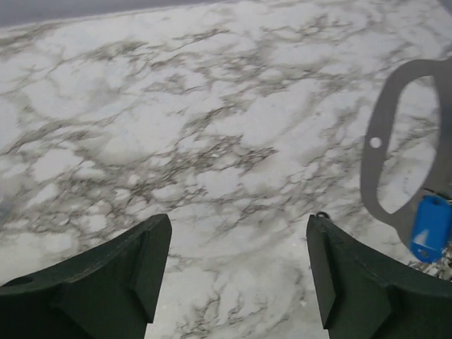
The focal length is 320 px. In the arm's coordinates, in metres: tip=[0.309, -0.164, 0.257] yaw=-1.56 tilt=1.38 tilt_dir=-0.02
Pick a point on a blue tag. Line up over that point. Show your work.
Blue tag: pixel (434, 222)
Spot straight below the gripper: (207, 301)
Gap right in the image ≈ 0.141 m
Gap up in the image ≈ 0.025 m
Image right, in the arm's axes = (cos(yaw), sin(yaw)) = (cos(-1.56), sin(-1.56)) = (0.011, -1.000)
Image up, in the arm's axes = (-sin(yaw), cos(yaw)) = (1.000, 0.011)
Move = gap right * image right + gap up * image up = 0.141 * (0.011, -1.000) + 0.025 * (1.000, 0.011) = (0.027, -0.141) m
New position = tip + move = (0.309, -0.164) + (0.027, -0.141) = (0.336, -0.305) m
Distance to move = sqrt(0.027^2 + (-0.141)^2) = 0.144 m
Lined up to begin with (within 0.02 m)? 0.144 >= 0.02, so no
